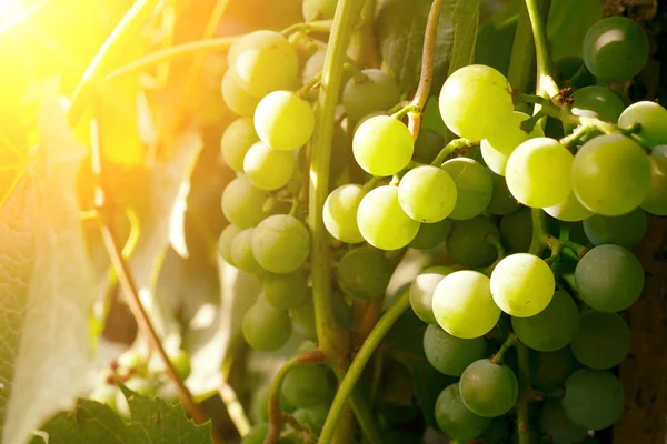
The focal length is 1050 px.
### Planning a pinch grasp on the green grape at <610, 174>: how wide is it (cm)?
1.6

